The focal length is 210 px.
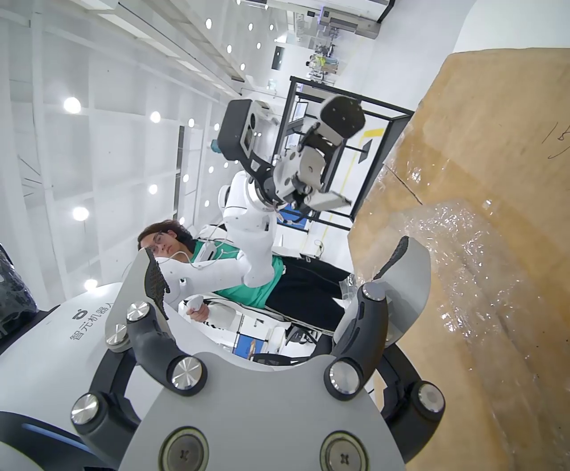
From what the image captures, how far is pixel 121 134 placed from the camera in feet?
11.19

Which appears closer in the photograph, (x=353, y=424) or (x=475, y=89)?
(x=353, y=424)

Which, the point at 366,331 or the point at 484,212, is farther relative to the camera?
the point at 484,212

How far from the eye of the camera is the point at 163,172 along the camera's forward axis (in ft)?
14.46

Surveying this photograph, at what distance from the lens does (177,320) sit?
0.41 metres

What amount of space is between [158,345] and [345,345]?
0.195 ft

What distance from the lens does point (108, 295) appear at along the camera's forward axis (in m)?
0.37

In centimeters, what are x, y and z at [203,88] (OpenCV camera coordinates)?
(-156.7, -323.7, 474.1)

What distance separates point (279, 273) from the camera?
1.25 metres

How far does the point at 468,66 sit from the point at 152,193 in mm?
4921

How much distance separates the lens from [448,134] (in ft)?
0.56

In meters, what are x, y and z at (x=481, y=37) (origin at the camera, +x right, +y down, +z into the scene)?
(0.384, -0.356, 0.325)

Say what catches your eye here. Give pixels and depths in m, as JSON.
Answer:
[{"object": "box", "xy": [490, 179], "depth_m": 0.125}]

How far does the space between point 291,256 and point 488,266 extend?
1.27 m

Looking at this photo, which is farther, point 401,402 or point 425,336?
point 425,336

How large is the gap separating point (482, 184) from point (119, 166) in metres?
4.49

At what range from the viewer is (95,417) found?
0.06 metres

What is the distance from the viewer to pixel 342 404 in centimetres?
5.4
